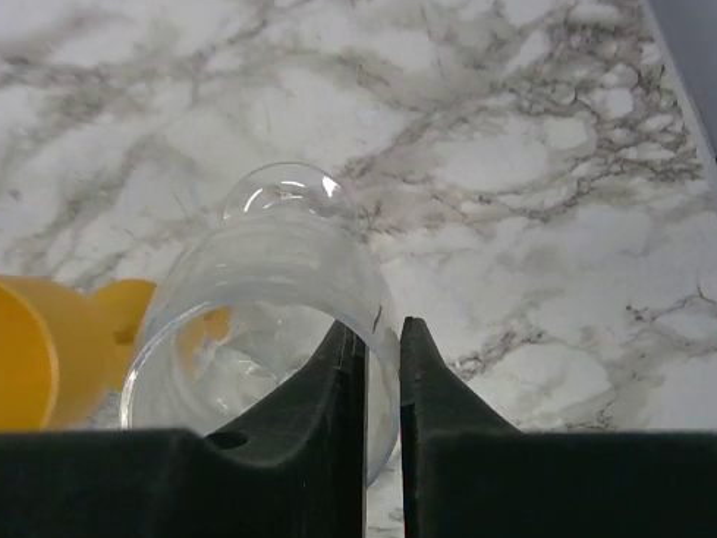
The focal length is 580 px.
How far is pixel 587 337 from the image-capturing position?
387mm

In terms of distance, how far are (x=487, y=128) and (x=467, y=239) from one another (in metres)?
0.08

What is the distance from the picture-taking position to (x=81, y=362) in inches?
9.97

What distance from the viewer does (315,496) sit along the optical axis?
6.5 centimetres

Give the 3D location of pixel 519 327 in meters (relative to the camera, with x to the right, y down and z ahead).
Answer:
(0.111, 0.040, 0.389)

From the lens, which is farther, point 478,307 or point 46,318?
point 478,307

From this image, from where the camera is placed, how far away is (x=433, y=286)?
1.287 feet

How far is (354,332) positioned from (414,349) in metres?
0.02

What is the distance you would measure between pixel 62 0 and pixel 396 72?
0.775 feet

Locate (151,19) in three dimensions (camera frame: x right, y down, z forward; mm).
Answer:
(-143, -173, 405)

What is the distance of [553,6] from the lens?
1.293ft

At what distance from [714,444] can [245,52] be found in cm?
41.5

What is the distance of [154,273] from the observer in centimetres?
40.1

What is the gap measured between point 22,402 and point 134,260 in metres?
0.16

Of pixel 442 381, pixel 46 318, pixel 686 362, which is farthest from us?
pixel 686 362

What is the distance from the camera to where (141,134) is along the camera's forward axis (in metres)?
0.40

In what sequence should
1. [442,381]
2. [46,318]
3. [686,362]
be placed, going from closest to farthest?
1. [442,381]
2. [46,318]
3. [686,362]

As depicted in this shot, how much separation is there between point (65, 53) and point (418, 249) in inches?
10.95

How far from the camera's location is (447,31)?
397mm

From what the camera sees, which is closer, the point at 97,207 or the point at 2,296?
the point at 2,296

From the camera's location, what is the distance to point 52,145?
405mm

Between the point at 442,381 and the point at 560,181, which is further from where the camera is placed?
the point at 560,181

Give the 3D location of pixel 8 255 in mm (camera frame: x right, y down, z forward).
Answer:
(-235, -9, 404)
